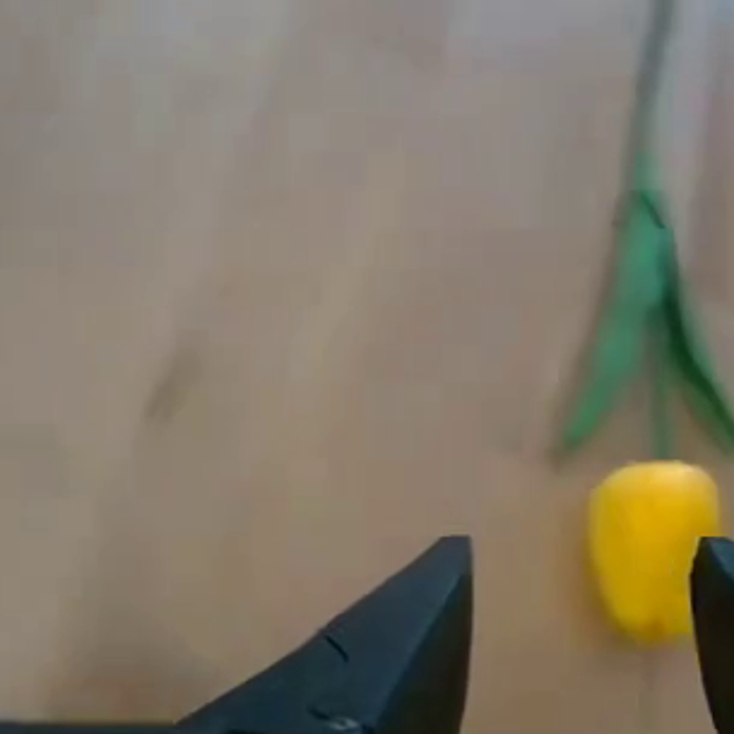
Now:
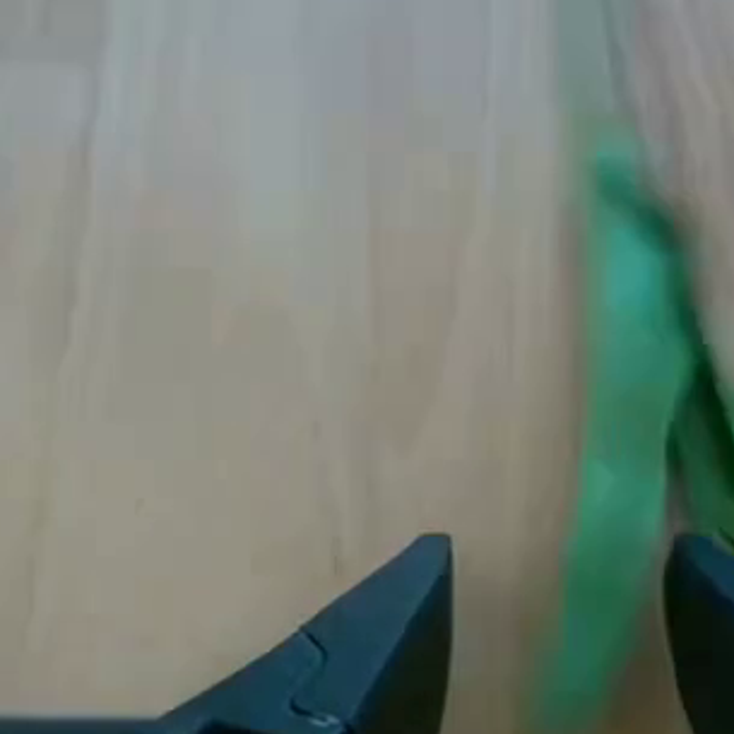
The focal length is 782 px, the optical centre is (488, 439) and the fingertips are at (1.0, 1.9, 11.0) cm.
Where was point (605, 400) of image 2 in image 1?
[612, 311]
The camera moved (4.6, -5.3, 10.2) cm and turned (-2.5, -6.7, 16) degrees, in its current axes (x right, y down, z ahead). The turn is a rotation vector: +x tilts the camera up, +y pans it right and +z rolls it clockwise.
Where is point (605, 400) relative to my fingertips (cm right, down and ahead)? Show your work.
In image 1: (612, 311)
Lens distortion: small
Without the rotation = (612, 311) rotated by (2.5, 6.7, -16) degrees = (662, 229)
Parallax in y = 229 - 400 = -171 px
Pixels from centre = 229 - 439 = -210 px
Depth = (focal length * move down - pixels from centre * move ahead) / parallax = (782 * (-5.3) - (-210) * 10.2) / (-171) = (-4144.6 - (-2142)) / (-171) = -2002.6 / (-171) = 11.7 cm
Right of the camera = (x - centre x) * depth / focal length = (605 - 488) * 11.7 / 782 = 1.8 cm
Down from the camera = (y - centre y) * depth / focal length = (400 - 439) * 11.7 / 782 = -0.6 cm
From the fingertips = (right, down, depth) - fingertips = (1.8, -0.6, 11.7) - (1.0, 1.9, 11.0) = (0.8, -2.5, 0.7) cm
Would the fingertips close on that exact spot? no
